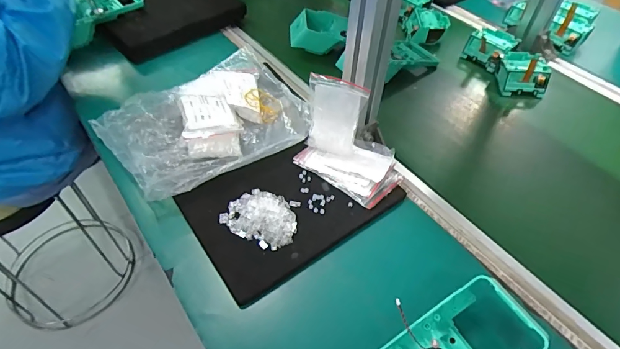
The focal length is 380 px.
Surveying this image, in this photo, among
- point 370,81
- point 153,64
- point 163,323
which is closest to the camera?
point 370,81

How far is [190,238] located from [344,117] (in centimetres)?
24.7

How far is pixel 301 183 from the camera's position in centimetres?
50.3

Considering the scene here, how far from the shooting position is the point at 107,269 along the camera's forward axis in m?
1.296

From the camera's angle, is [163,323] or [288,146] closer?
[288,146]

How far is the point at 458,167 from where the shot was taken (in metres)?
0.635

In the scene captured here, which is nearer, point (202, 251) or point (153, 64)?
point (202, 251)

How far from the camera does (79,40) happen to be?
702mm

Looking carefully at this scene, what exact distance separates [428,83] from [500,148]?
6.62 inches

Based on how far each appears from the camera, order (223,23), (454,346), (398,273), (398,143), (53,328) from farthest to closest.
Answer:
1. (53,328)
2. (223,23)
3. (398,143)
4. (398,273)
5. (454,346)

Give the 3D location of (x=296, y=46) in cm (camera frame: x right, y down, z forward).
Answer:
(-2.6, -24.1, 71.8)

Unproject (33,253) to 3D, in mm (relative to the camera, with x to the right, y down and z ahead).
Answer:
(-942, 267, 1301)

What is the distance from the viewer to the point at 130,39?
2.284ft

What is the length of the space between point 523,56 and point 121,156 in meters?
0.686

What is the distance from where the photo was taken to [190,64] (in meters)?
0.715

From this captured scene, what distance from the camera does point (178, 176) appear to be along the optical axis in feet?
1.613

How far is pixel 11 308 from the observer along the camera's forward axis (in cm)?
102.5

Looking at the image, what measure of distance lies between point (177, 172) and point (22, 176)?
45.8 centimetres

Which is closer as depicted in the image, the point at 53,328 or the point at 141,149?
the point at 141,149

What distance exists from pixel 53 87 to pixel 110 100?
0.088 m

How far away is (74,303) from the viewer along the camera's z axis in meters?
1.160

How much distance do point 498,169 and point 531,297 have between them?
0.257 m

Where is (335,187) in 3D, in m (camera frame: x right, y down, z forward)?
(0.034, 0.017, 0.498)
